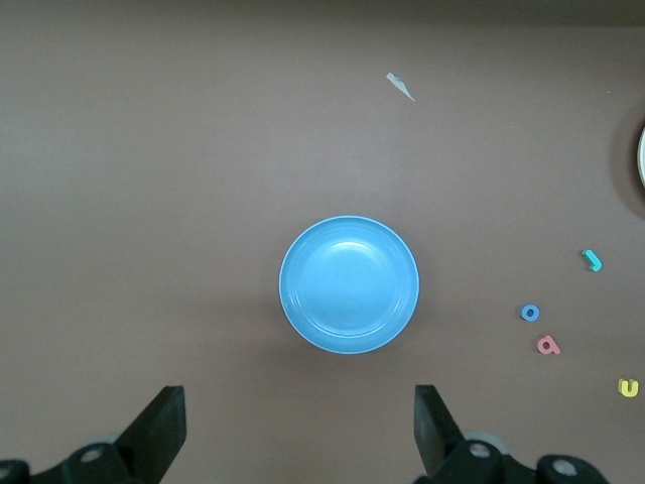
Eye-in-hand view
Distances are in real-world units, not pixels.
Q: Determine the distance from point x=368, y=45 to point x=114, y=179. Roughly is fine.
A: I'd say 417 millimetres.
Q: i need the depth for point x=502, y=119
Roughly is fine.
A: I'd say 553 millimetres.
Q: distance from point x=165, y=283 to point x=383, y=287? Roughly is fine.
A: The distance is about 322 millimetres.
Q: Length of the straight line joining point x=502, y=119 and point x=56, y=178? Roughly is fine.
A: approx 657 millimetres
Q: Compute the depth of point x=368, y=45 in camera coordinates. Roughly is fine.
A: 552 millimetres.
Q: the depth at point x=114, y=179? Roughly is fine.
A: 573 millimetres or so.
